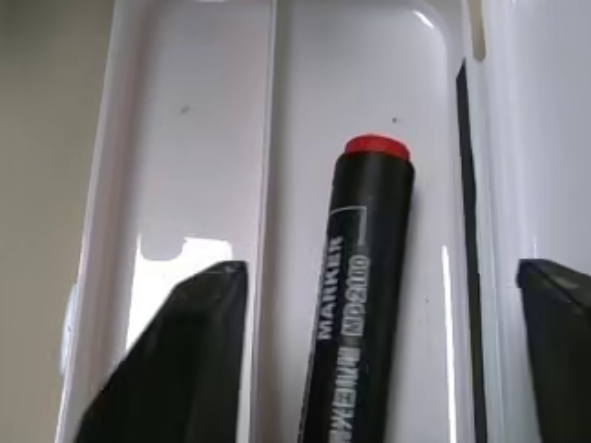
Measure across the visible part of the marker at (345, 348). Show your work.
True span ~ 1.5 cm
Edge pixels: (315, 345), (391, 354)
Span in the image = sqrt((391 - 315)**2 + (354 - 345)**2) = 77 px
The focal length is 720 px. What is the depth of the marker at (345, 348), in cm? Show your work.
Distance from the camera = focal length * true span / span in the image = 720 * 1.5 / 77 = 14.0 cm
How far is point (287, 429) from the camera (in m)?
0.145
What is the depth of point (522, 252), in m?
0.150
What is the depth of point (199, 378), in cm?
8.8
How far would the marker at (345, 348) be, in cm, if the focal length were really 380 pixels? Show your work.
Distance from the camera = focal length * true span / span in the image = 380 * 1.5 / 77 = 7.4 cm
